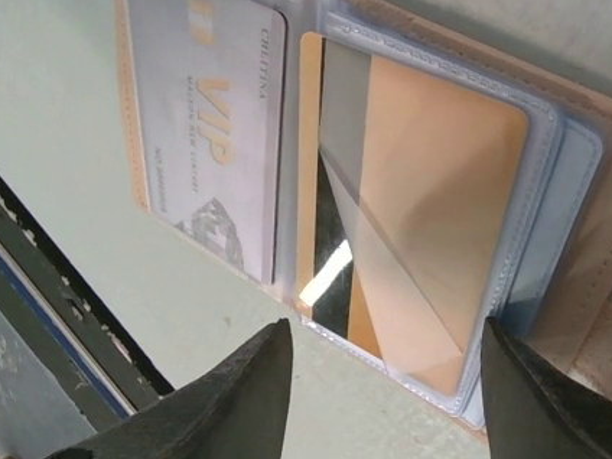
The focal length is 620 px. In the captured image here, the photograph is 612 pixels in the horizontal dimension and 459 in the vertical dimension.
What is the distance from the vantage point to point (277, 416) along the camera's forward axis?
5.02 inches

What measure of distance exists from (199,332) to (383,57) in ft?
0.550

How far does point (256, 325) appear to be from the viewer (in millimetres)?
232

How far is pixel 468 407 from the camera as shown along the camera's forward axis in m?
0.160

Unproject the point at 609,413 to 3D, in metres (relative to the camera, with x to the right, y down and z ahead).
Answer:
(0.045, 0.027, 0.085)

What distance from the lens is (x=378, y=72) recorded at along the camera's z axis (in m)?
0.133

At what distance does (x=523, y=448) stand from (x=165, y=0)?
0.464 feet

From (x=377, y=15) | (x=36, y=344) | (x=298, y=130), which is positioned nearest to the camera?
(x=377, y=15)

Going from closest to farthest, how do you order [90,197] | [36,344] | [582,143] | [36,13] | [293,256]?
[582,143], [293,256], [36,13], [90,197], [36,344]

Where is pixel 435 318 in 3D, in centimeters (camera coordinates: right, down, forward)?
(3.3, 2.2, 15.3)

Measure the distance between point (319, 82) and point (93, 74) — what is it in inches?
4.64

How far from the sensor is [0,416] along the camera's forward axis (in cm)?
62.3

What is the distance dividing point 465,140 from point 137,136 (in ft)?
0.412

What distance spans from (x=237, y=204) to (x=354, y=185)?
50 millimetres

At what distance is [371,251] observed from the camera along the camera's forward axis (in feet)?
0.517

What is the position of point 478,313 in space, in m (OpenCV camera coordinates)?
(0.041, 0.020, 0.143)

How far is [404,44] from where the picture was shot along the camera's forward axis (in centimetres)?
12.6

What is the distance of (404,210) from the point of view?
0.473 feet

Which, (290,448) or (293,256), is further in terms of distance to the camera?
(290,448)

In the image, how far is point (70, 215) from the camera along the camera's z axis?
30.4cm

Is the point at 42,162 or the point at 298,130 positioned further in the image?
the point at 42,162

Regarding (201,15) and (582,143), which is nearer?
(582,143)

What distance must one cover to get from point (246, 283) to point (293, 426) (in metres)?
0.065
